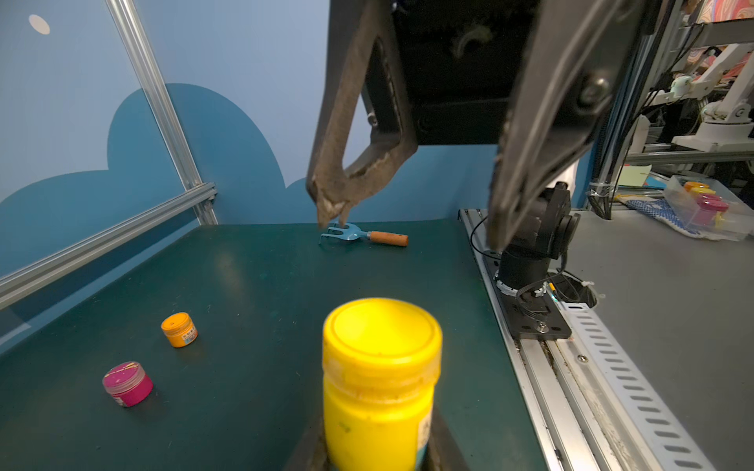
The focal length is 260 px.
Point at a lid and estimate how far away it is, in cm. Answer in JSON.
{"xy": [127, 375], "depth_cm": 28.1}
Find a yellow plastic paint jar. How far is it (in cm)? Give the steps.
Pixel: (381, 336)
Edges: (323, 384), (434, 384)
Apparent size = 434 − 323 = 111 px
Real size ≈ 2.8 cm
Depth = focal length × real size / apparent size = 260 × 2.8 / 111 = 6.6 cm
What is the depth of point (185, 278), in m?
0.491
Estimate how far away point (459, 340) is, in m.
0.340
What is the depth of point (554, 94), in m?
0.067
